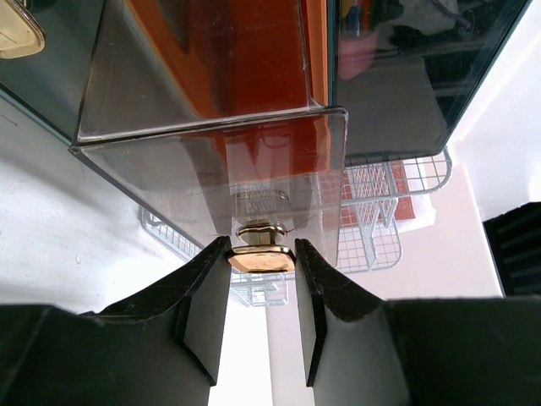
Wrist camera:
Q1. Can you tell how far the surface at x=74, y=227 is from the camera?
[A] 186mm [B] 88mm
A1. [A]

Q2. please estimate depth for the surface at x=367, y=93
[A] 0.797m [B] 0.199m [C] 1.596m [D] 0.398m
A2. [B]

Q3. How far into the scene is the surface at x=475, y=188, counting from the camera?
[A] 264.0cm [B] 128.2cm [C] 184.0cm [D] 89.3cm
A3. [D]

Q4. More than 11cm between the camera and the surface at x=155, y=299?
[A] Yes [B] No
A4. [B]

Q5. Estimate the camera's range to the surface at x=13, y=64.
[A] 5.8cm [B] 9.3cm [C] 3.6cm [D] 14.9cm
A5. [D]

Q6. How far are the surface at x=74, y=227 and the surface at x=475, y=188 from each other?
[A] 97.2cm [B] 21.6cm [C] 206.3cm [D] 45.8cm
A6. [A]

